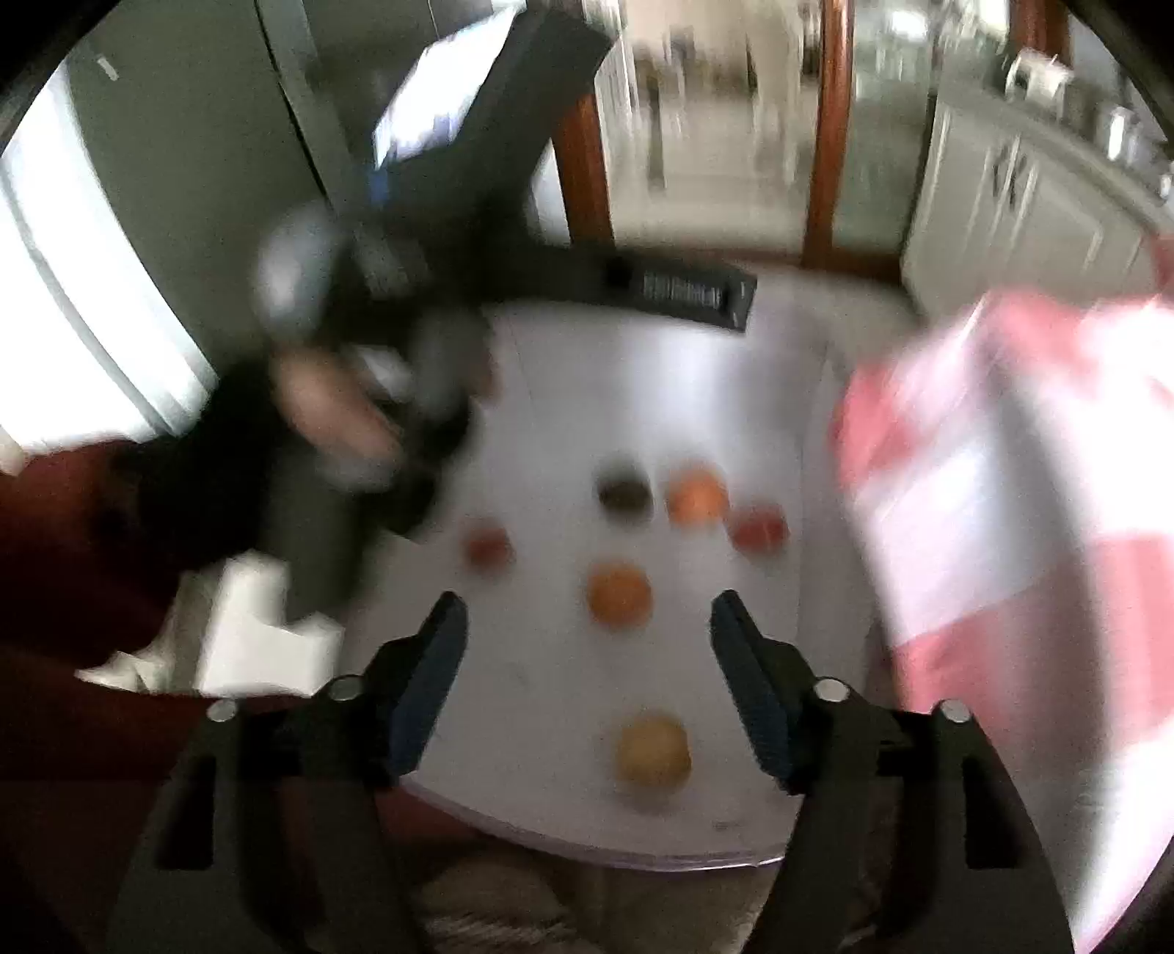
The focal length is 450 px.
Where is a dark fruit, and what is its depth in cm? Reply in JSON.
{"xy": [624, 494], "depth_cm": 35.4}
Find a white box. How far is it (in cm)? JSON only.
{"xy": [260, 630], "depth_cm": 31.5}
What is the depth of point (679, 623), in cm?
29.2
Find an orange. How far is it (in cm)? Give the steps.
Pixel: (695, 498)
Opposite edges: (666, 503), (727, 491)
Size in pixels = √((727 − 666)² + (503 − 491)²) = 62 px
Physical size ≈ 4.9 cm
Depth = focal length × physical size / size in pixels = 450 × 4.9 / 62 = 35.6 cm
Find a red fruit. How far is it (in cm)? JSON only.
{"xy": [759, 529], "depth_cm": 31.6}
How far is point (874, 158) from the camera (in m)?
0.896
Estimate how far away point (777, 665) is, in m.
0.082
